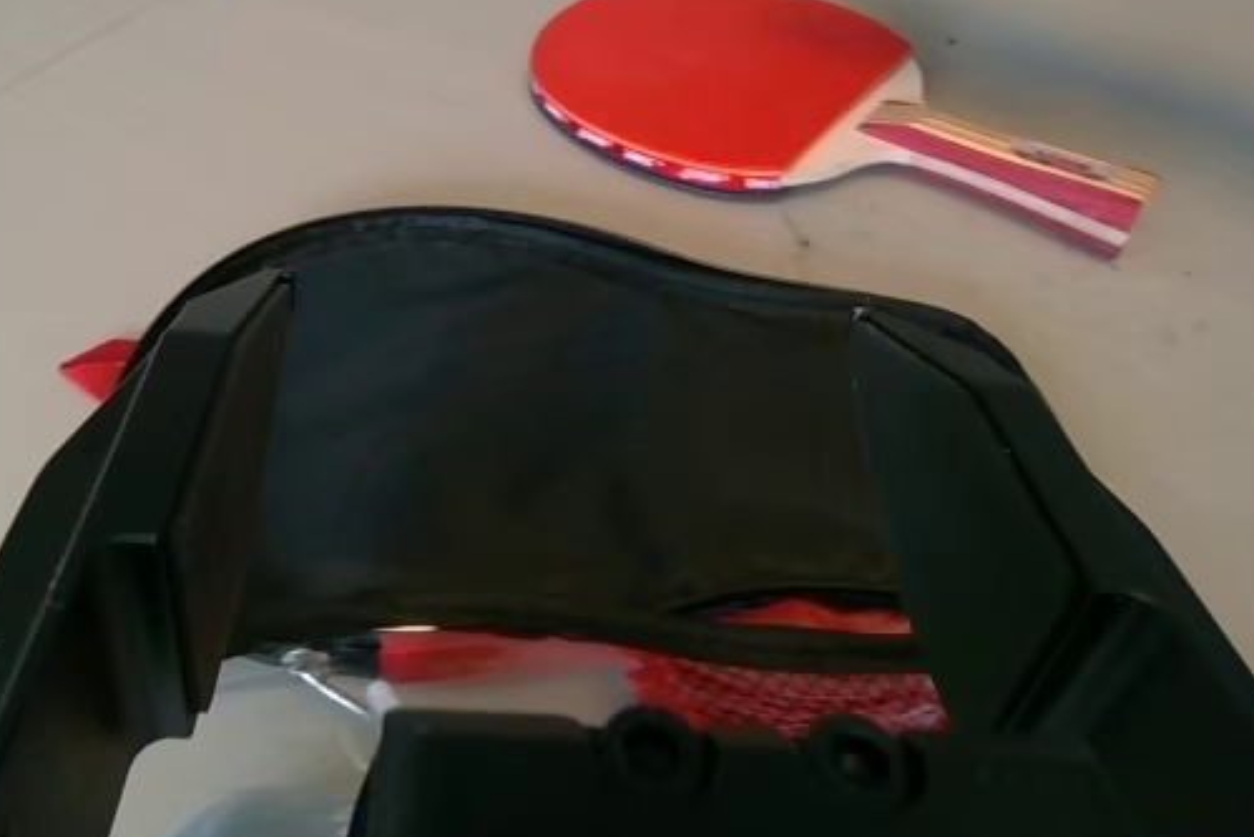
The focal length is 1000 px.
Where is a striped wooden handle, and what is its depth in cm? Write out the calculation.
Location: (1081, 197)
Edges: (886, 104), (1135, 218)
Apparent span = √((1135 − 886)² + (218 − 104)²) = 274 px
Actual span ≈ 9.7 cm
Depth = focal length × actual span ÷ apparent span = 1000 × 9.7 ÷ 274 = 35.4 cm
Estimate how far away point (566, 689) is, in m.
0.24
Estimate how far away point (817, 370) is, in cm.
29.9
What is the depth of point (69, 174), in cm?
40.4
